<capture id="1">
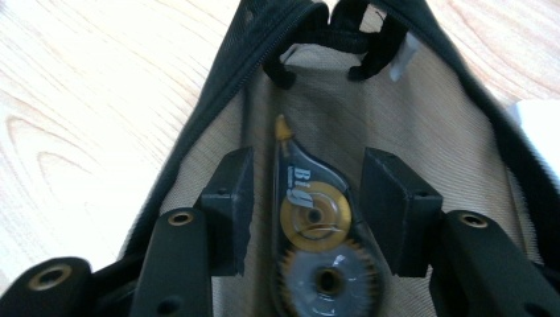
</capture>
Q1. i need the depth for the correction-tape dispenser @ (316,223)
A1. 4 inches

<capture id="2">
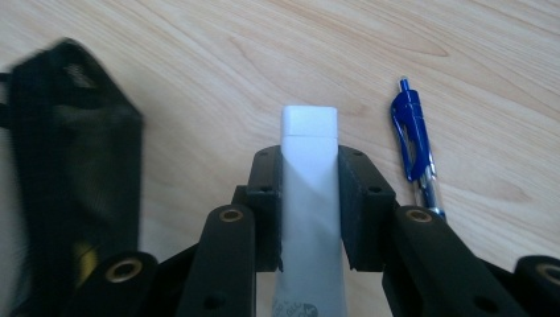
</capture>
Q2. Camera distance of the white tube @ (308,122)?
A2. 4 inches

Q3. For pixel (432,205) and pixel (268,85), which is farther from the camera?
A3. pixel (268,85)

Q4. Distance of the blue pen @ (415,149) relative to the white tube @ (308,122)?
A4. 3 inches

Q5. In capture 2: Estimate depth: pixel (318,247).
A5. 4 inches

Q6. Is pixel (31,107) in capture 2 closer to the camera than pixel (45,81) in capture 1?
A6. yes

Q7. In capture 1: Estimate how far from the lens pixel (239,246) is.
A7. 3 inches

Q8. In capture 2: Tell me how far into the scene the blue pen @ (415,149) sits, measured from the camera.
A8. 6 inches

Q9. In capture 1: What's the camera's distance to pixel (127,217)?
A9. 6 inches

